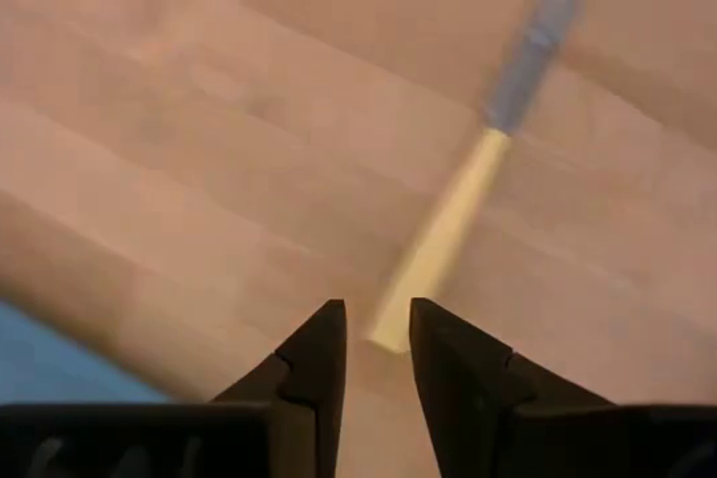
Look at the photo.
The approach-axis offset between the TCP and the pale yellow handle at (446, 233) is 10 cm.
The side offset from the fingertips to the pale yellow handle at (446, 233) works out to 4 cm right.
